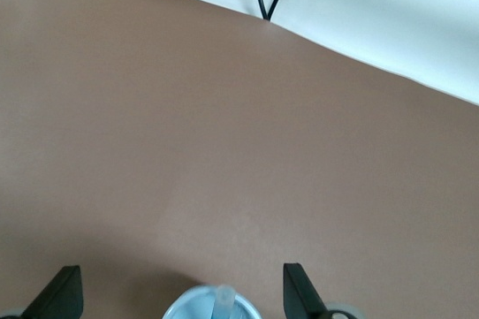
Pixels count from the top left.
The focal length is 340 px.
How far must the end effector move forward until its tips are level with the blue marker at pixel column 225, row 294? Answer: 102mm
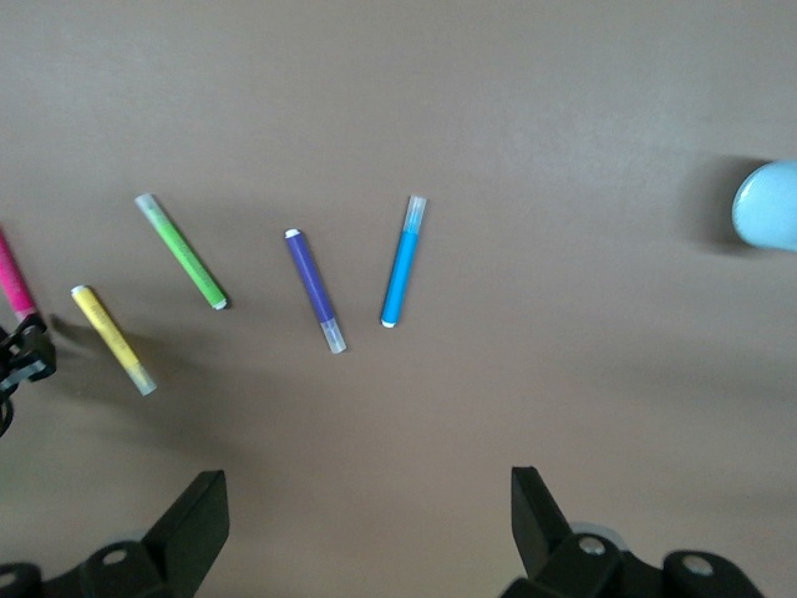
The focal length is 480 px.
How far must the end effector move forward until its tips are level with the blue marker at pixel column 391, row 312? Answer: 322mm
